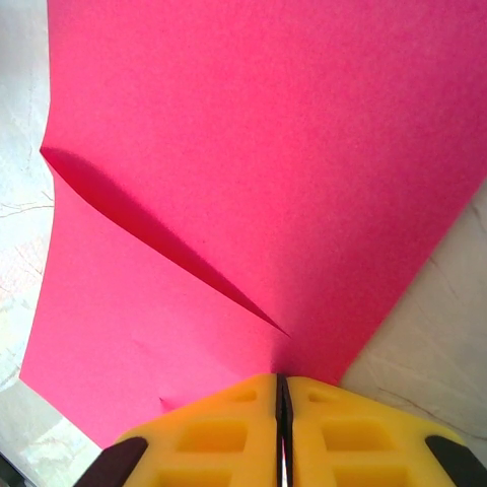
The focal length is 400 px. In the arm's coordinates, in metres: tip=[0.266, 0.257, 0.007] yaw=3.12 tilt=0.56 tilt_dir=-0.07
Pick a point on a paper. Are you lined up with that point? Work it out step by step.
Paper: at (271, 159)
Spot straight below the gripper: (286, 393)
Offset right in the image ≈ -0.001 m
Offset up in the image ≈ 0.055 m
Image right, in the arm's axes = (cos(yaw), sin(yaw)) = (cos(3.12), sin(3.12)) = (-1.000, 0.022)
Image up, in the arm's axes = (-sin(yaw), cos(yaw)) = (-0.022, -1.000)
Move = offset right × image right + offset up × image up = -0.001 × (-1.000, 0.022) + 0.055 × (-0.022, -1.000) = (0.000, -0.055) m
Target = tip + move = (0.266, 0.257) + (0.000, -0.055) = (0.266, 0.202) m
Distance to move = √(0.000² + (-0.055)²) = 0.055 m
Lined up (within 0.02 m)? 0.055 ≥ 0.02, so no
